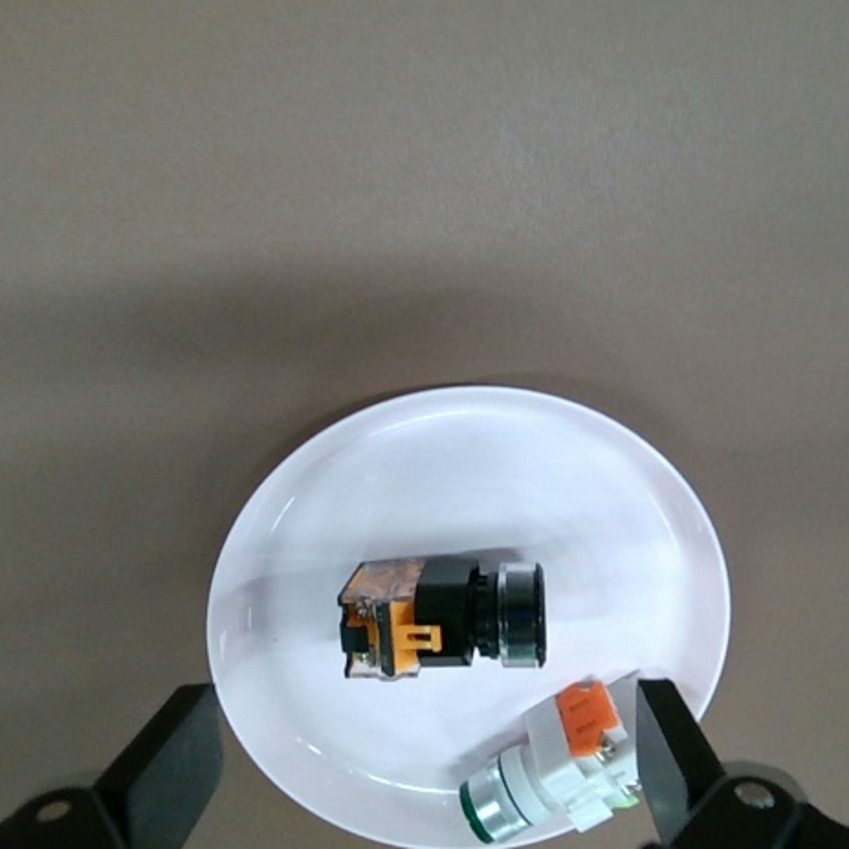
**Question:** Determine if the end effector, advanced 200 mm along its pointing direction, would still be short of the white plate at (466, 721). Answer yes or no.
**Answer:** No.

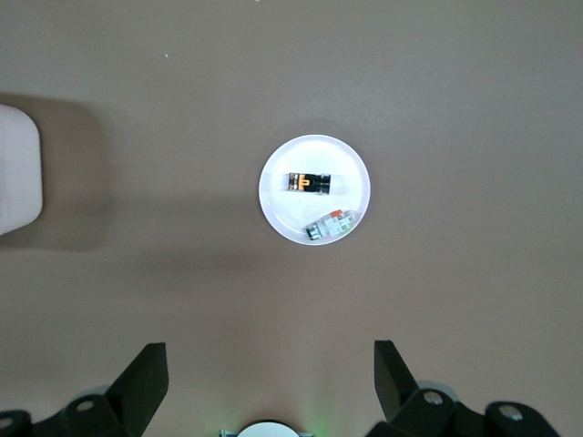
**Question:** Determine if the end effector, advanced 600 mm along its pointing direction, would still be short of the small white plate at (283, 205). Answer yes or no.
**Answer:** No.

